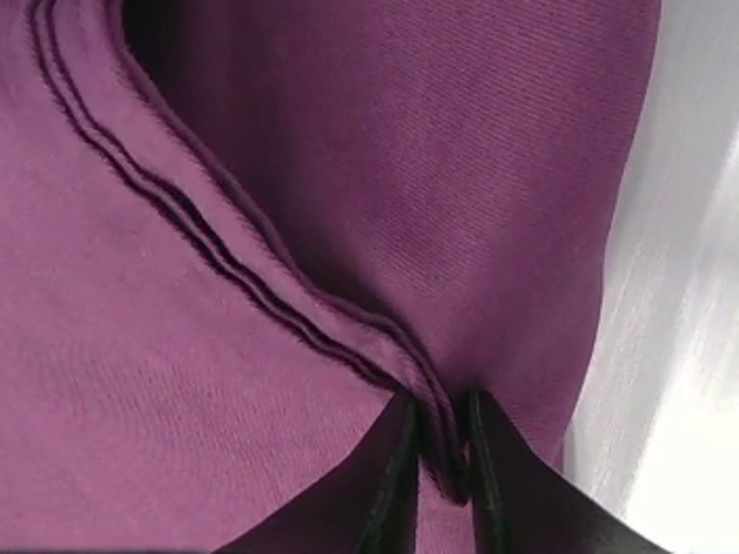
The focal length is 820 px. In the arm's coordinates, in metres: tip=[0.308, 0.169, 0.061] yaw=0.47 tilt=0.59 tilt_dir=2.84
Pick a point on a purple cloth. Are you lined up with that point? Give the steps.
Purple cloth: at (215, 110)
Spot straight below the gripper: (444, 405)
Error right in the picture ≈ -0.048 m
Error up in the picture ≈ 0.048 m
Picture right, in the arm's axes = (cos(yaw), sin(yaw)) = (cos(0.47), sin(0.47)) = (0.892, 0.453)
Picture up, in the arm's axes = (-sin(yaw), cos(yaw)) = (-0.453, 0.892)
Move = error right · picture right + error up · picture up = -0.048 · (0.892, 0.453) + 0.048 · (-0.453, 0.892) = (-0.065, 0.021) m
Target = tip + move = (0.308, 0.169) + (-0.065, 0.021) = (0.243, 0.190) m
Distance to move = √((-0.065)² + 0.021²) = 0.068 m
Lined up (within 0.02 m)? 0.068 ≥ 0.02, so no
